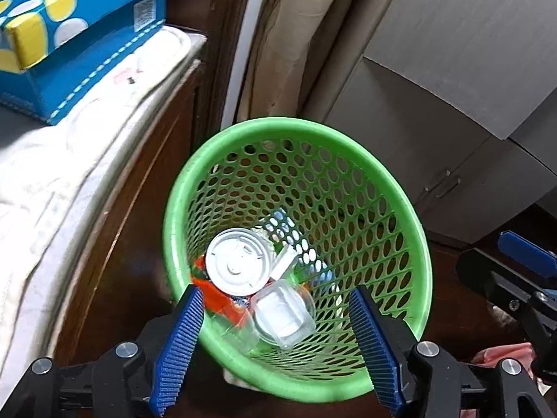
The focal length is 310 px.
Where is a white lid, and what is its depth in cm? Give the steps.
Position in the image: (237, 255)
Edge pixels: (239, 228), (239, 296)
Size in the image = 296 - 228 = 68 px
Real size ≈ 9.8 cm
Depth = focal length · real size / size in the image = 310 · 9.8 / 68 = 44.7 cm
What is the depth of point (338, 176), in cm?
36.2
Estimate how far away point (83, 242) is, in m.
0.165
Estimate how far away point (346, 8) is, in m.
0.583
